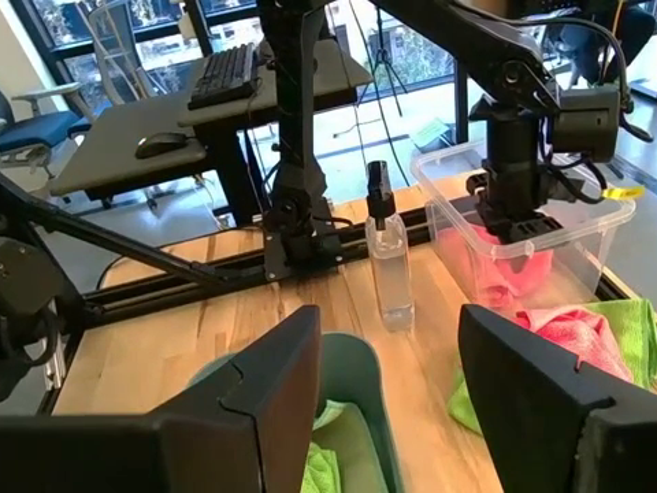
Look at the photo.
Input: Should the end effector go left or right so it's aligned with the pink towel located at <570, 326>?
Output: Right
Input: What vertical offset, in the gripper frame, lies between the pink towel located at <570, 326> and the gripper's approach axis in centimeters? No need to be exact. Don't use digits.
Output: Down: eighteen centimetres
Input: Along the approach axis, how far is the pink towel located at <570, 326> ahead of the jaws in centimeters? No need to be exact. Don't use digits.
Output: Thirty-one centimetres
